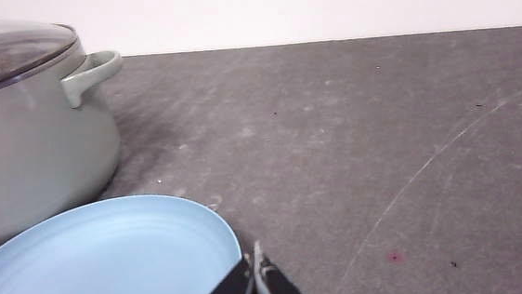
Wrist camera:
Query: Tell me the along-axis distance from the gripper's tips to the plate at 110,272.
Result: 14.8 cm
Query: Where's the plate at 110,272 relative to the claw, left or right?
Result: Left
